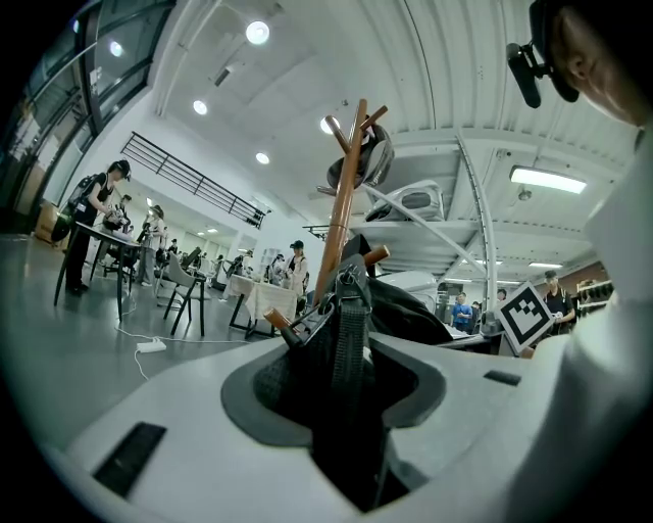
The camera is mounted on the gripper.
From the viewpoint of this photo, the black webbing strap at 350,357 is 0.08 meters away.
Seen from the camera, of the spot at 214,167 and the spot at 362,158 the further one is the spot at 214,167.
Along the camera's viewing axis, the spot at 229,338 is 1.50 meters out.
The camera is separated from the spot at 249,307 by 1.54 meters.
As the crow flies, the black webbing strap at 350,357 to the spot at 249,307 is 1.78 meters.
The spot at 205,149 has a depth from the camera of 3.58 meters.
